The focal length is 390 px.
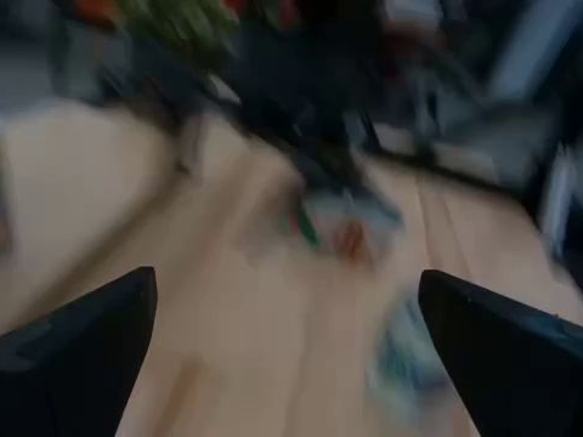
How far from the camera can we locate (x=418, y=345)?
27.0 cm

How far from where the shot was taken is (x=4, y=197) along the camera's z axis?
0.241 metres

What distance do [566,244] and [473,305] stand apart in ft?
2.566

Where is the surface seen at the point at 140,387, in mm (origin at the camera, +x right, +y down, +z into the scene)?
(-104, 117, 261)

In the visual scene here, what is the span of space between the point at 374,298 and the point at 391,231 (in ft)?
0.239

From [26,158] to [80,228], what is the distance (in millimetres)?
125

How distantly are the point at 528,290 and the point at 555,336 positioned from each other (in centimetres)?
50.1

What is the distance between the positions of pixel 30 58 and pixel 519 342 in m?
3.859

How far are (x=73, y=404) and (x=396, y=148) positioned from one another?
746mm

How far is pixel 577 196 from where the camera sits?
727 mm

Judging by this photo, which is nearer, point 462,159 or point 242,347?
point 242,347

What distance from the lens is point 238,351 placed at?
0.309 metres

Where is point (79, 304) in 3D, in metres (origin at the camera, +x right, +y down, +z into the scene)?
(-0.043, 0.017, 0.076)

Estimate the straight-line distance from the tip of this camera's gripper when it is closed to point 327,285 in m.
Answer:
0.301

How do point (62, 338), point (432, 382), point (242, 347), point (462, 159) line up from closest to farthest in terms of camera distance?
point (62, 338)
point (432, 382)
point (242, 347)
point (462, 159)

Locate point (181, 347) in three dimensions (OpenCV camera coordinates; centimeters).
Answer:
(-8.5, 10.0, 29.5)

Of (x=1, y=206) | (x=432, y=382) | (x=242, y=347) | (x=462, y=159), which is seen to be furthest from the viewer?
(x=462, y=159)

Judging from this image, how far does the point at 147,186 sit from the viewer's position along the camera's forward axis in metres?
0.387

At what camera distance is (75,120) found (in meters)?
0.458

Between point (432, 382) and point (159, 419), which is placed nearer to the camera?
point (159, 419)

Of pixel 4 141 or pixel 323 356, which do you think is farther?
pixel 4 141

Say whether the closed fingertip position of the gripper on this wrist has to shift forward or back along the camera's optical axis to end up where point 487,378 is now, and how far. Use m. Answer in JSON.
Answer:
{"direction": "back", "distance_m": 0.025}

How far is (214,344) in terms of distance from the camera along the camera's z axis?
1.008 ft

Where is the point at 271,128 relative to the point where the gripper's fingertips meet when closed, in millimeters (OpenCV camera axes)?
(-16, -85, 173)

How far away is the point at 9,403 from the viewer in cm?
4.8

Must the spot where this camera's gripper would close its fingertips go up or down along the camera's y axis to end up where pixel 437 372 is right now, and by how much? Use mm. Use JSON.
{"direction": "down", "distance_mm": 83}

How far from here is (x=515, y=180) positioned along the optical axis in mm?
764
